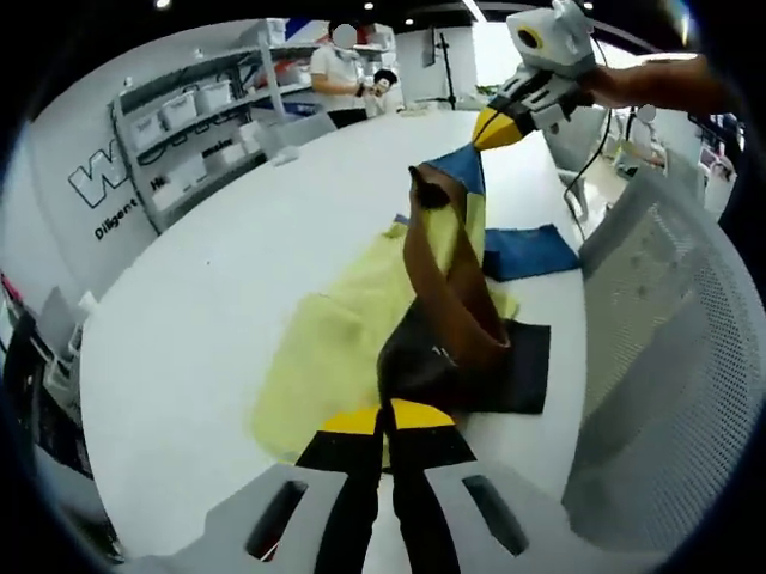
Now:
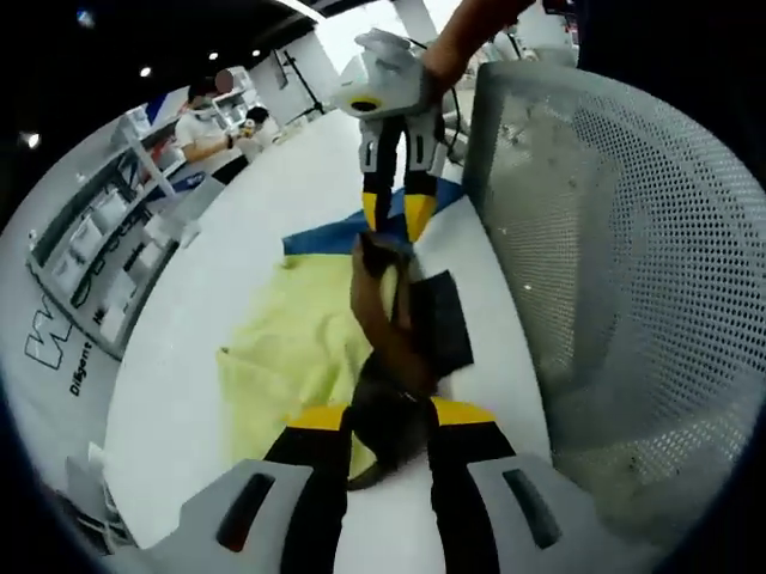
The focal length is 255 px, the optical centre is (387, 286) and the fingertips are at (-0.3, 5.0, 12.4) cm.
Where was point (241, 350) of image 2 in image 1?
[338, 302]
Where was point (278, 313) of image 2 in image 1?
[377, 278]
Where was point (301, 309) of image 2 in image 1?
[397, 281]
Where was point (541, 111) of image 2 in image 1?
[670, 242]
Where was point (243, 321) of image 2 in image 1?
[333, 275]
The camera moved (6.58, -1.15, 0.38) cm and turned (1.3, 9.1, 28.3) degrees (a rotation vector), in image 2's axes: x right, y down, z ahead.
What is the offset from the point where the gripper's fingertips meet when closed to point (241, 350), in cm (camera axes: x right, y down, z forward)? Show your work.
Match in image 1: (338, 302)
Lens distortion: too large to triangulate
Estimated depth ≈ 18.5 cm
Right of the camera ≈ -12.4 cm
Down from the camera ≈ 5.5 cm
Offset = (right, down, depth) − fingertips = (-12.4, 5.5, 18.5) − (-0.3, 5.0, 12.4) = (-12.1, 0.5, 6.1) cm
If I closed now, would that point be between the fingertips? no
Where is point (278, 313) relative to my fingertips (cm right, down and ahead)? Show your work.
Match in image 1: (377, 278)
Lens distortion: too large to triangulate
Estimated depth ≈ 25.0 cm
Right of the camera ≈ -11.5 cm
Down from the camera ≈ 2.9 cm
Offset = (right, down, depth) − fingertips = (-11.5, 2.9, 25.0) − (-0.3, 5.0, 12.4) = (-11.2, -2.1, 12.6) cm
If I closed now, would that point be between the fingertips? no
